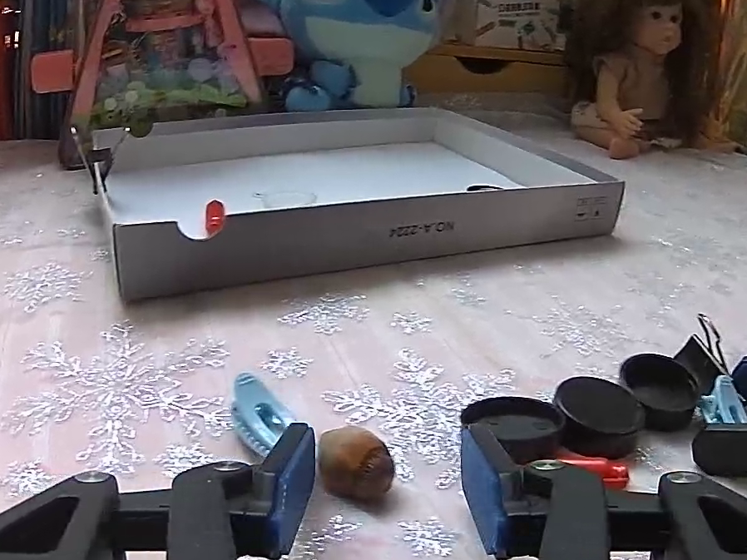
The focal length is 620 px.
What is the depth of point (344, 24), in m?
0.496
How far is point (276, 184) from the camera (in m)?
0.416
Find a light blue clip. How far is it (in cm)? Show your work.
Pixel: (259, 418)
Edge pixels: (235, 432), (272, 394)
Size in pixels = sqrt((272 - 235)^2 + (432 - 394)^2) = 53 px
Physical size: about 1.7 cm
Distance = focal length * physical size / size in pixels = 620 * 1.7 / 53 = 19.9 cm
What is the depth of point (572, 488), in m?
0.093
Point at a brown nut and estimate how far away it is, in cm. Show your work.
Pixel: (356, 468)
Edge pixels: (356, 426), (356, 500)
Size in pixels = 500 - 426 = 74 px
Physical size: about 2.1 cm
Distance = focal length * physical size / size in pixels = 620 * 2.1 / 74 = 17.6 cm
